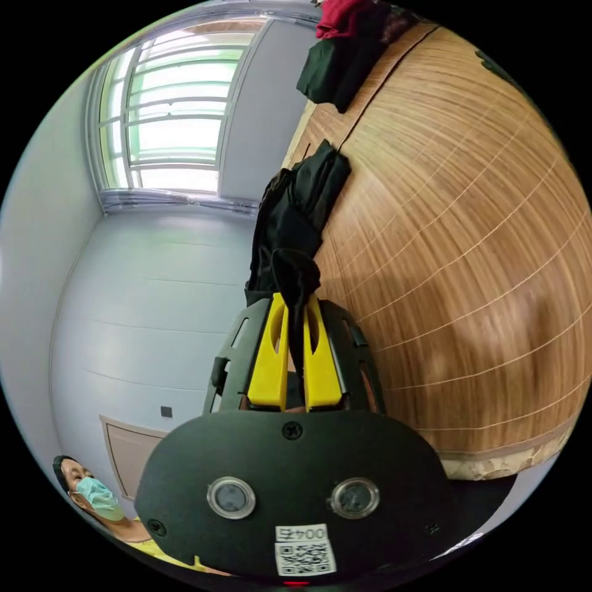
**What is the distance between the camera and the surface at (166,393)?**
112.3 cm

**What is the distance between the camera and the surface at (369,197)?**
26.0 cm

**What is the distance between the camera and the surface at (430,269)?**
16.1 cm

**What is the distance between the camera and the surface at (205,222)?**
193.6 cm

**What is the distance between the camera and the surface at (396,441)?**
3.8 cm

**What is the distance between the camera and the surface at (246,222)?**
213.8 cm

